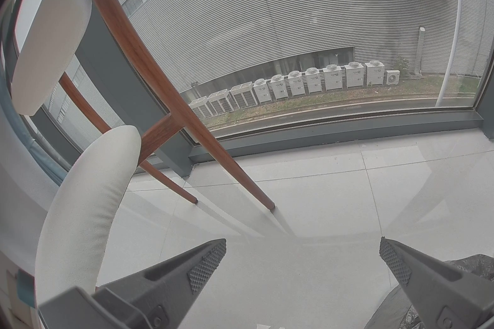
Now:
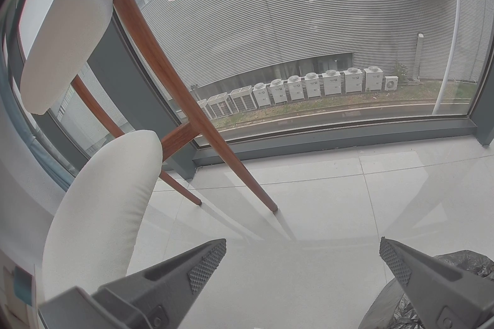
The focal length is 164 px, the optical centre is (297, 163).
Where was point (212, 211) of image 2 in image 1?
[209, 209]
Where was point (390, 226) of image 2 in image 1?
[393, 222]
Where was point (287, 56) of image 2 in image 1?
[286, 51]
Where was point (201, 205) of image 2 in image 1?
[197, 203]
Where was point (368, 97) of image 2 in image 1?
[369, 91]
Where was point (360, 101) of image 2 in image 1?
[361, 96]
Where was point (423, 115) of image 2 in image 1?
[427, 107]
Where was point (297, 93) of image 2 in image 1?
[298, 88]
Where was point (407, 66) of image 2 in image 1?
[408, 60]
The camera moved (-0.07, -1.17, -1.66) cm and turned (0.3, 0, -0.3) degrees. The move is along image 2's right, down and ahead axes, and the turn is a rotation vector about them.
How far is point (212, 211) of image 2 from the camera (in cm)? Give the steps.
Same point in image 1: (209, 209)
Lens distortion: too large to triangulate
Depth by eye ≈ 57.5 cm
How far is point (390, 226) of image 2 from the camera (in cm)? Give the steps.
Same point in image 1: (393, 222)
Lens distortion: too large to triangulate
Depth by eye ≈ 42.7 cm
